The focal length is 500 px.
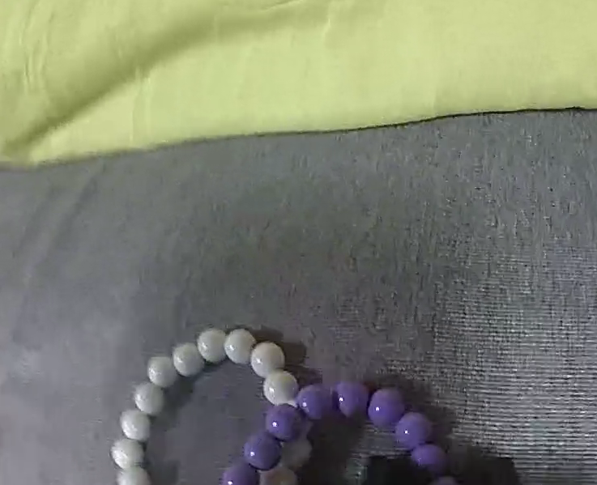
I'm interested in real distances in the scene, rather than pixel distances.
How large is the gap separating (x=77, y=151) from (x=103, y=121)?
0.084ft

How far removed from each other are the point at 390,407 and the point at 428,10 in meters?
0.149

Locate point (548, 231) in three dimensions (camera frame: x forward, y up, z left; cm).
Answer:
(14.1, 0.5, -7.7)

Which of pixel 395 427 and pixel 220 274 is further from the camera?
pixel 220 274

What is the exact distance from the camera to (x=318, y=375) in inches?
5.33

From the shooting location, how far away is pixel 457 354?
12.7 centimetres

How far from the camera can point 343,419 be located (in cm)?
12.5

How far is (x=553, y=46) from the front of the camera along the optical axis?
0.159 metres

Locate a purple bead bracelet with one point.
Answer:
[338,470]

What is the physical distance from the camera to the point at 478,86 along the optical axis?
17.4 centimetres

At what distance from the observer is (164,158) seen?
22.1 centimetres

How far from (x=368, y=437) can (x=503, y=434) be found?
0.116 ft

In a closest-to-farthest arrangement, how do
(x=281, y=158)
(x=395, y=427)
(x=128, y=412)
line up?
(x=395, y=427), (x=128, y=412), (x=281, y=158)

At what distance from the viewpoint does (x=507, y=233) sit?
0.145 meters

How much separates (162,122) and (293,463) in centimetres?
16.4

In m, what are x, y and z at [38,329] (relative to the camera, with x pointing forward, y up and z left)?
(0.185, -0.029, 0.111)

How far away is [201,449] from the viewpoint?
0.433 feet

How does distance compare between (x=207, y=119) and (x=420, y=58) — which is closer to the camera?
(x=420, y=58)

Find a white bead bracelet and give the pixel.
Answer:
[159,461]
